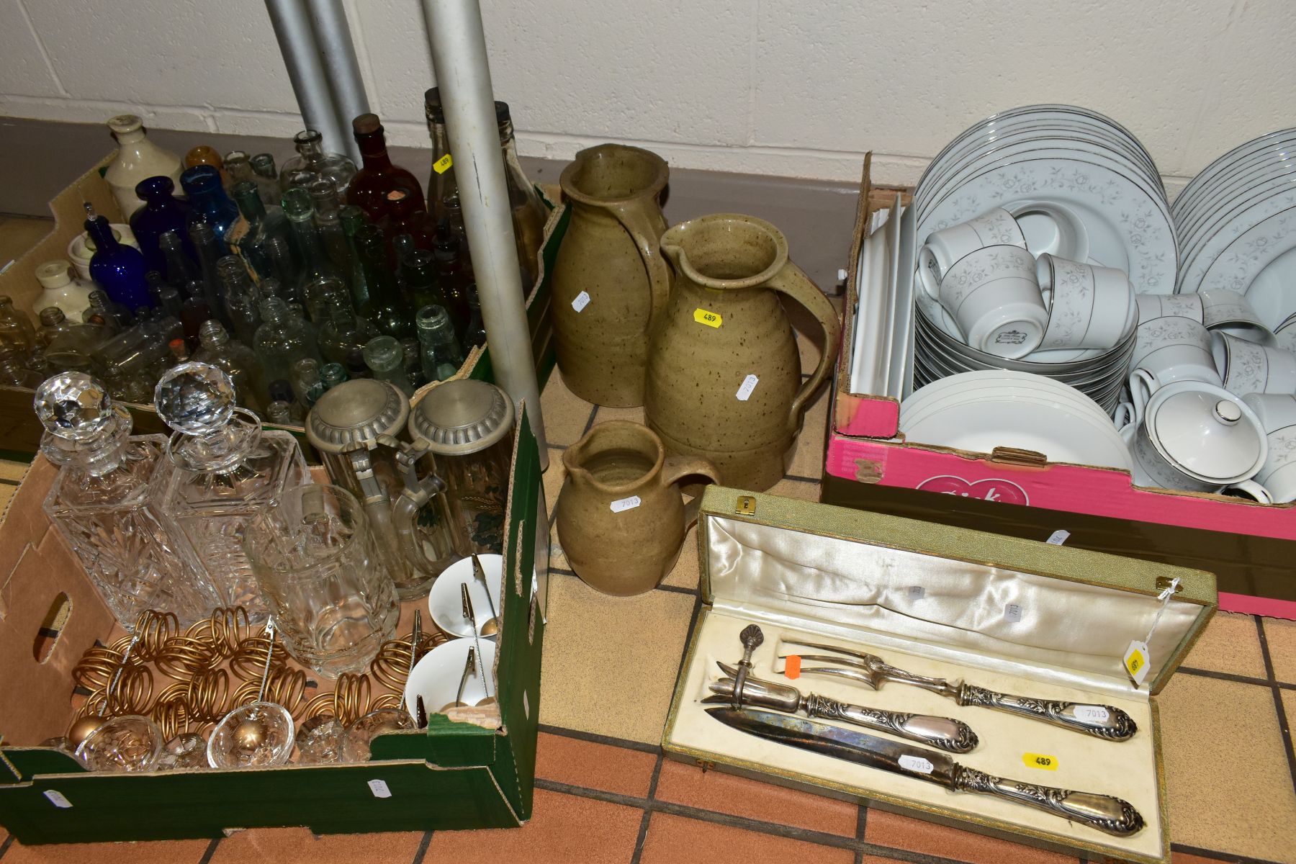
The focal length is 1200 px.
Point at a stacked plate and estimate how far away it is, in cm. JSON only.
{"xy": [1059, 191], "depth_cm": 122.9}
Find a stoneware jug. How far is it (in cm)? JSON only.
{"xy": [732, 348], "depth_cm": 111.8}
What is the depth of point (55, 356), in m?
1.244
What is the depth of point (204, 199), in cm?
130.6
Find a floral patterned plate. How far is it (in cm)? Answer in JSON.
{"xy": [1076, 210], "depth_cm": 124.1}
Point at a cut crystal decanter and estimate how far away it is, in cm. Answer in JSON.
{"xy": [220, 474], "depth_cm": 107.3}
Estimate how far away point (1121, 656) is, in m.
1.044
